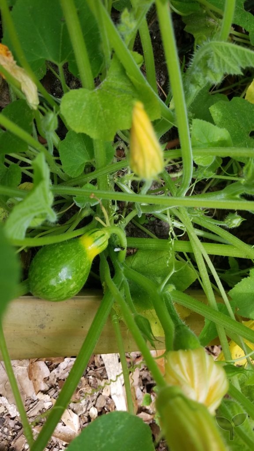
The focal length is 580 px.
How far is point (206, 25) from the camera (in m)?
0.836
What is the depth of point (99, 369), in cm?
98.8
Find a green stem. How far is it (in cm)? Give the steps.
Position in the image: (204, 276)
Edges: (182, 208), (230, 358)
Size in pixels = √((230 − 182)² + (358 − 208)²) = 157 px
Actual size ≈ 21.5 cm
Depth = focal length × actual size / size in pixels = 580 × 21.5 / 157 = 79.4 cm
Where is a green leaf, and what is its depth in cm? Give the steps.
Position in the image: (106, 105)
Edges: (65, 118), (149, 93)
Size in pixels = √((149 − 65)² + (118 − 93)²) = 88 px
Actual size ≈ 9.3 cm
Depth = focal length × actual size / size in pixels = 580 × 9.3 / 88 = 61.3 cm
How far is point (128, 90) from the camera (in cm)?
62.0
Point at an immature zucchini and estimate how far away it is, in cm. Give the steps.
Position in the image: (65, 265)
Edges: (32, 293), (107, 230)
Size in pixels = √((107 − 32)² + (293 − 230)²) = 98 px
Actual size ≈ 12.0 cm
Depth = focal length × actual size / size in pixels = 580 × 12.0 / 98 = 71.0 cm
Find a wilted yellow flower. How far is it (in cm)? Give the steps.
Position in the image: (144, 146)
Edges: (138, 101), (149, 180)
Size in pixels = √((149 − 138)² + (180 − 101)²) = 80 px
Actual size ≈ 6.7 cm
Depth = focal length × actual size / size in pixels = 580 × 6.7 / 80 = 48.6 cm
